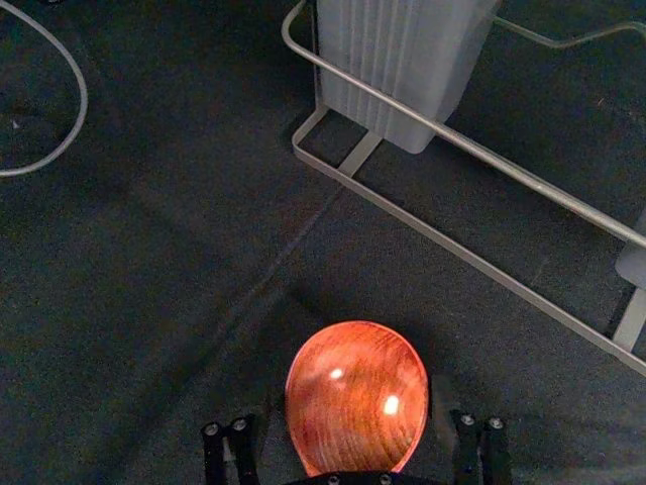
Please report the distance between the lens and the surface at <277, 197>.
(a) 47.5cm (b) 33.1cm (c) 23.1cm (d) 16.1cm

c

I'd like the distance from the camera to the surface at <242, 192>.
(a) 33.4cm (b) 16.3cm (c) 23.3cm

c

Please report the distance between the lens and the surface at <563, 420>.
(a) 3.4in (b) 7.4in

b

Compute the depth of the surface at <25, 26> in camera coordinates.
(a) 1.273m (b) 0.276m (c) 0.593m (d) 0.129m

b

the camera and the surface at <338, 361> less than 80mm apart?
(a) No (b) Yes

a

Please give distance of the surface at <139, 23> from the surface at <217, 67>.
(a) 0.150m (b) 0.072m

b

